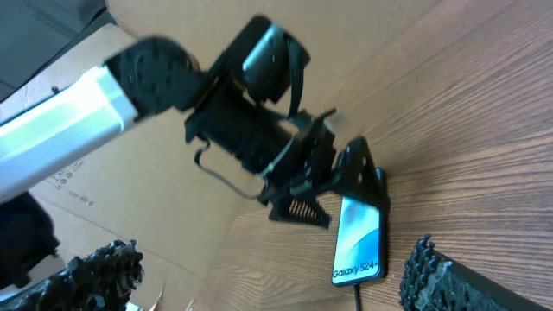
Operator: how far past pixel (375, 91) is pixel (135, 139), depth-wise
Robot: Something like 496 millimeters.
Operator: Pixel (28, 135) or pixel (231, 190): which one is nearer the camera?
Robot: Pixel (28, 135) is the nearer one.
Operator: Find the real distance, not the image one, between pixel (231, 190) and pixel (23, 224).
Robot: Estimated: 811 millimeters.
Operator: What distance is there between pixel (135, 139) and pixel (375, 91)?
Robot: About 875 millimeters, straight-line.
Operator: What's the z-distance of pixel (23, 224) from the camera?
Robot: Roughly 292 millimeters.
